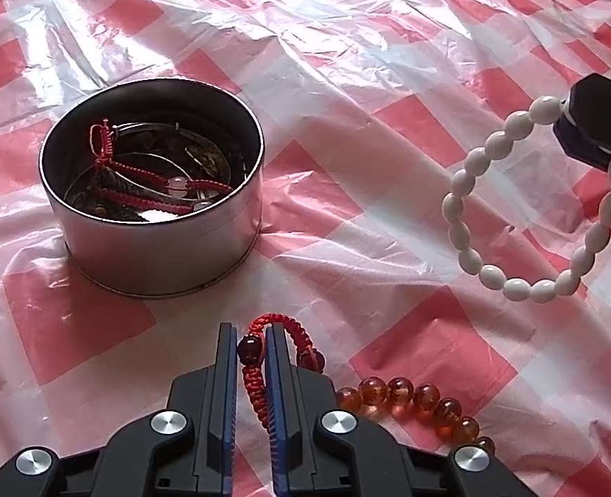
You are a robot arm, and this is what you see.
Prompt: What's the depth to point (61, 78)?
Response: 10 inches.

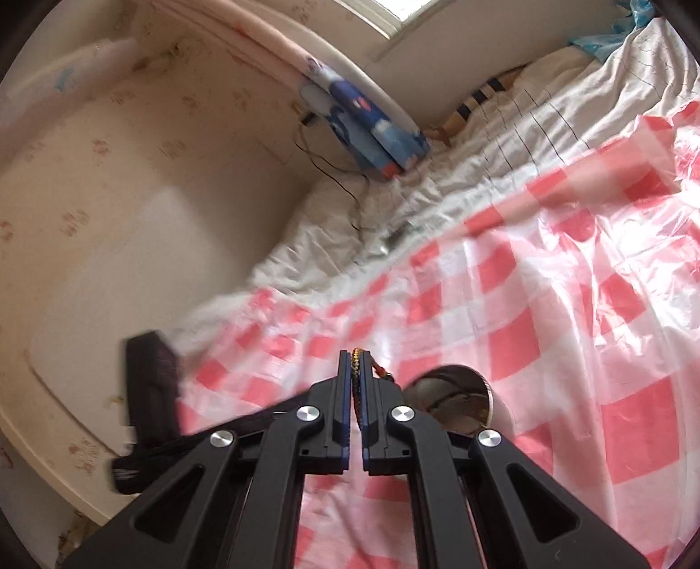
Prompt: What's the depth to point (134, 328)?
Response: 25 inches.

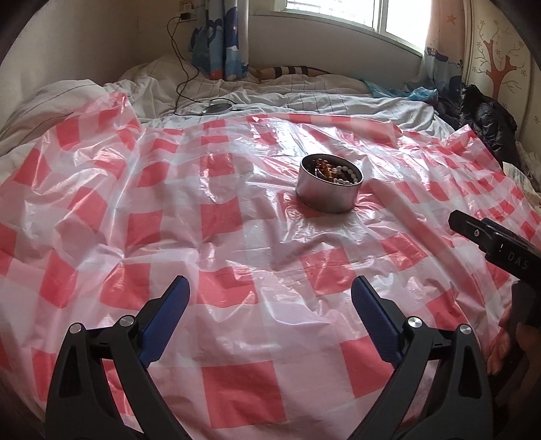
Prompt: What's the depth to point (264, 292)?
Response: 8 inches.

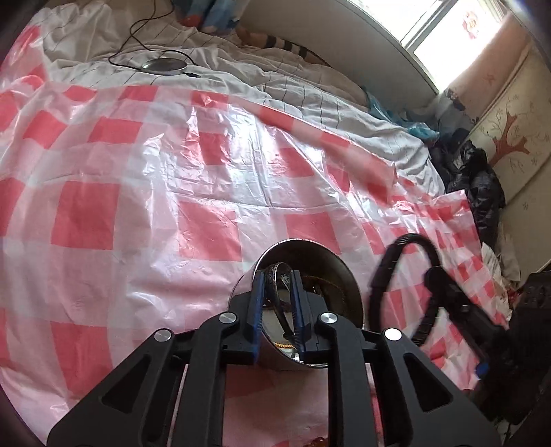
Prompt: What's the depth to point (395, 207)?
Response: 16 inches.

